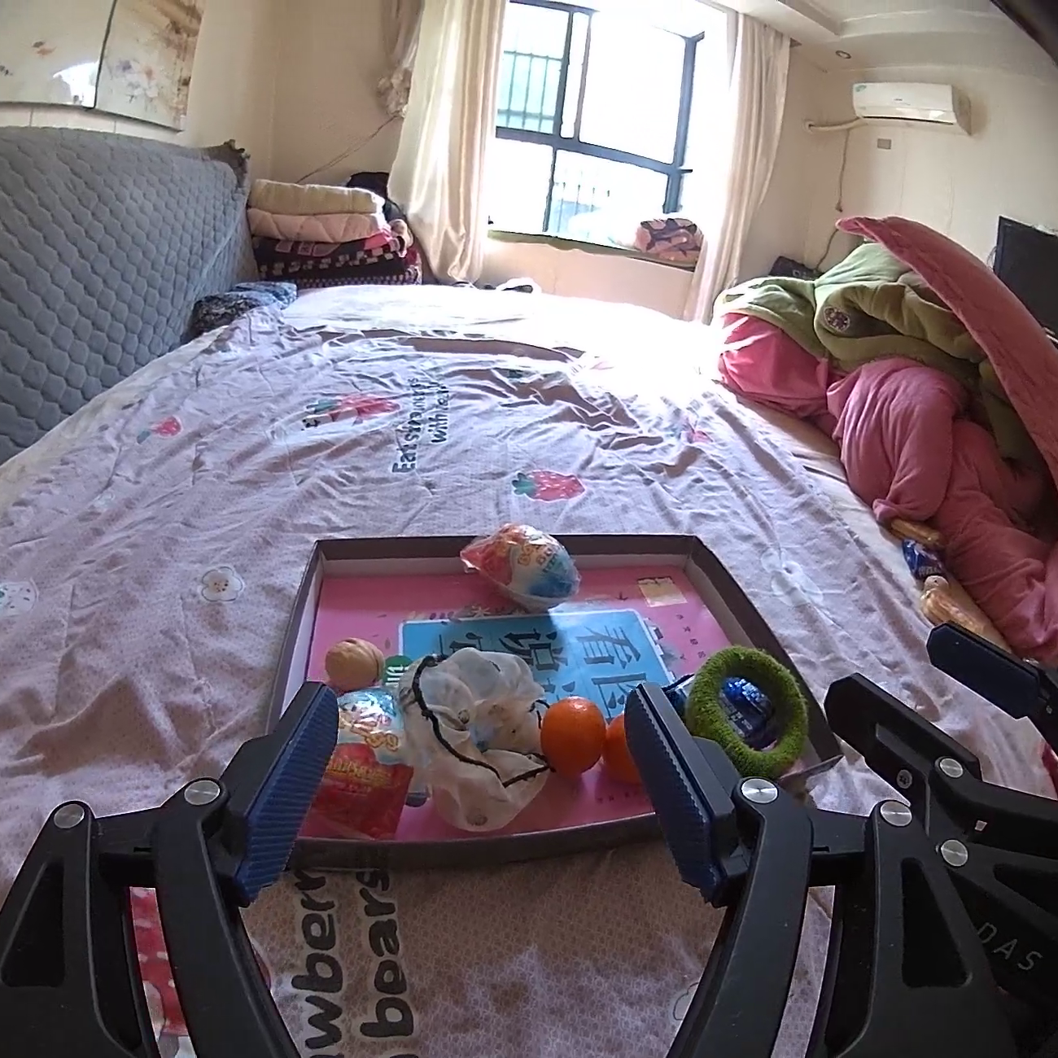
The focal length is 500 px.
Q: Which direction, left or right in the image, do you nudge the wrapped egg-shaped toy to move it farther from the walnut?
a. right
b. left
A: a.
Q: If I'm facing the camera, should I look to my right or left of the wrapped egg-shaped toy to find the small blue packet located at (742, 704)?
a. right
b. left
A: b.
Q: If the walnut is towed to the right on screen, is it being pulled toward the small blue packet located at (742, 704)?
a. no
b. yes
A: b.
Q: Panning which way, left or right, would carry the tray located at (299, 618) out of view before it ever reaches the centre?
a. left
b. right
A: b.
